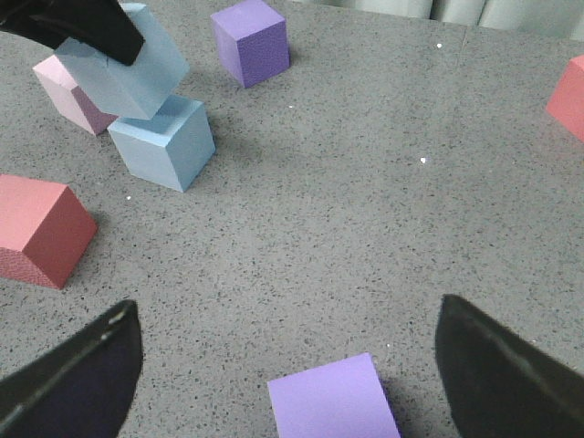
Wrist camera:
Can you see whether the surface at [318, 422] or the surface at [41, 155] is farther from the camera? That's the surface at [41, 155].
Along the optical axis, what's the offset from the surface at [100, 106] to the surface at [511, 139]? The surface at [511, 139] is farther by 82 mm.
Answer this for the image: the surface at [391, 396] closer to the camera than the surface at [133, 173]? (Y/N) Y
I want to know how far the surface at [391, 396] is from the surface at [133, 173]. I get 296 mm.
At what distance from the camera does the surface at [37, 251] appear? Roughly 331 mm from the viewpoint.
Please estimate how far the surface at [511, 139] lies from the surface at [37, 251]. approx 421 mm
